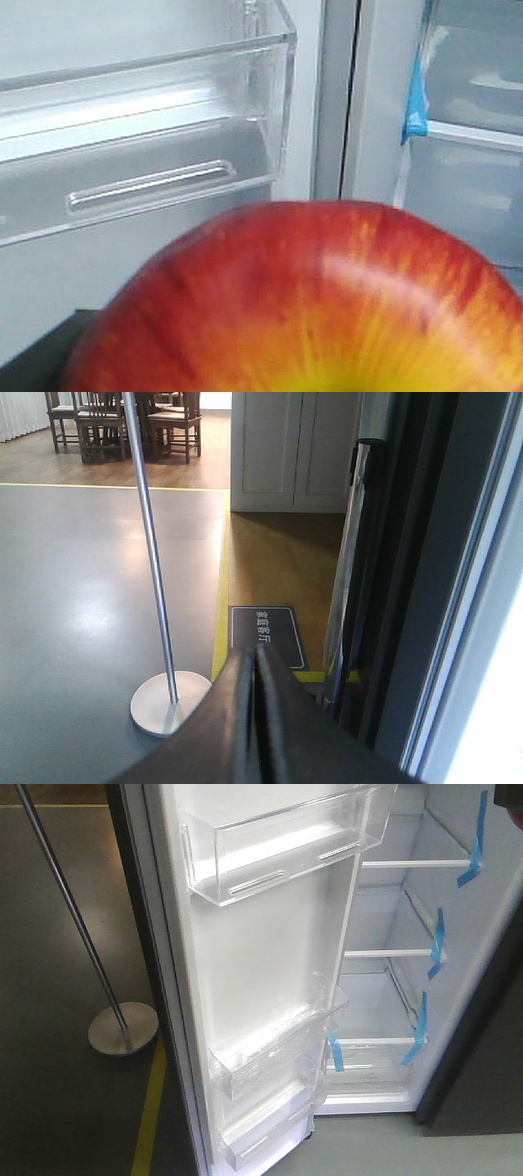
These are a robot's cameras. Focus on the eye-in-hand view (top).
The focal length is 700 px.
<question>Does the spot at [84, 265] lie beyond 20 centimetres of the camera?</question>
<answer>yes</answer>
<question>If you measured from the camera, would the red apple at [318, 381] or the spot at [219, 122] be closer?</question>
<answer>The red apple at [318, 381].</answer>
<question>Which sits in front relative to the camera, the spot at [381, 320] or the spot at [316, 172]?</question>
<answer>The spot at [381, 320] is nearer.</answer>
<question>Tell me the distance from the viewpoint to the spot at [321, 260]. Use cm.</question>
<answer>That's 9 centimetres.</answer>
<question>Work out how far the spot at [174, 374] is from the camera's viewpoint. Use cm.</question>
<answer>I'd say 9 centimetres.</answer>
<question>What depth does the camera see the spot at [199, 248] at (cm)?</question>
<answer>Close to 9 centimetres.</answer>
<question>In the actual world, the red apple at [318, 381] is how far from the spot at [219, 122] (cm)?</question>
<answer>28 centimetres or so.</answer>
